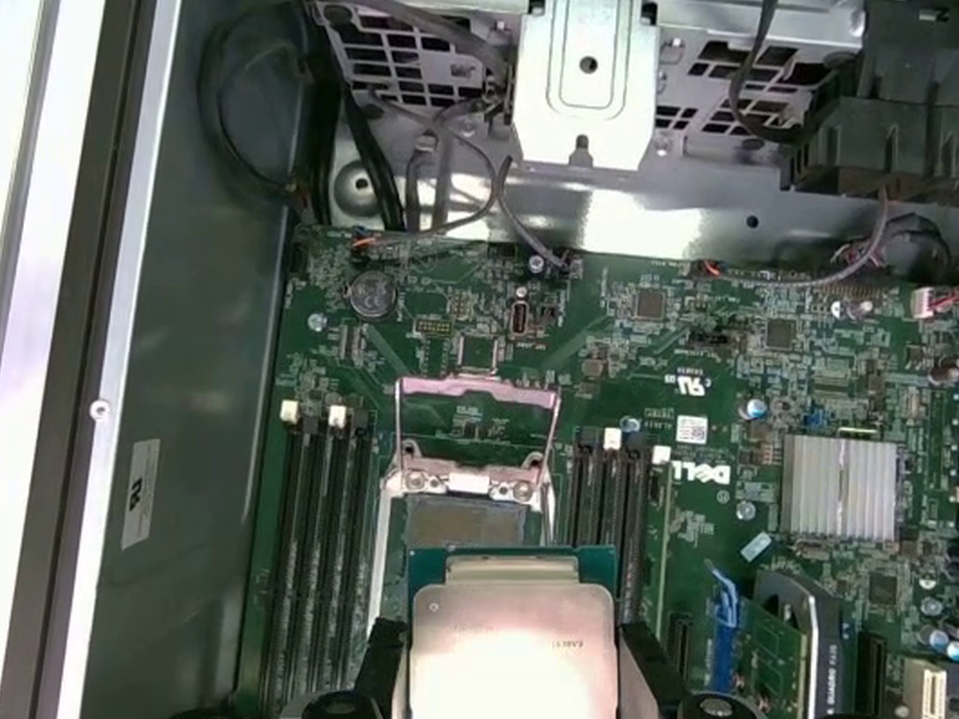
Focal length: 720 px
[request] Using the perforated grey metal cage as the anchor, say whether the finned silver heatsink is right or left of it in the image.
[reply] right
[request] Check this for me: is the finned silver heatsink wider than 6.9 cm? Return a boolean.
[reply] False
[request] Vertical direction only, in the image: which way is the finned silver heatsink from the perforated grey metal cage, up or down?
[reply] down
